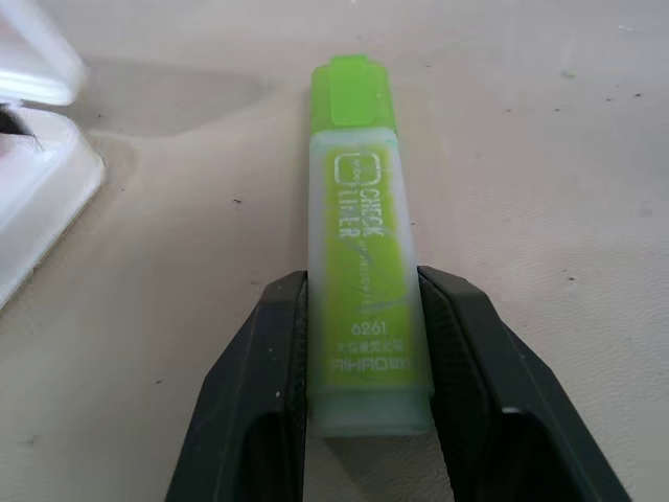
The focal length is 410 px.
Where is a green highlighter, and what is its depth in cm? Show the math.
Pixel: (364, 261)
Endpoints: (309, 247), (413, 244)
Size in the image = √((413 - 309)² + (247 - 244)²) = 104 px
Actual size ≈ 2.3 cm
Distance = focal length × actual size / size in the image = 410 × 2.3 / 104 = 9.1 cm
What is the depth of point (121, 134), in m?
0.143
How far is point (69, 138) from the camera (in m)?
0.120
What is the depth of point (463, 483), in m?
0.066
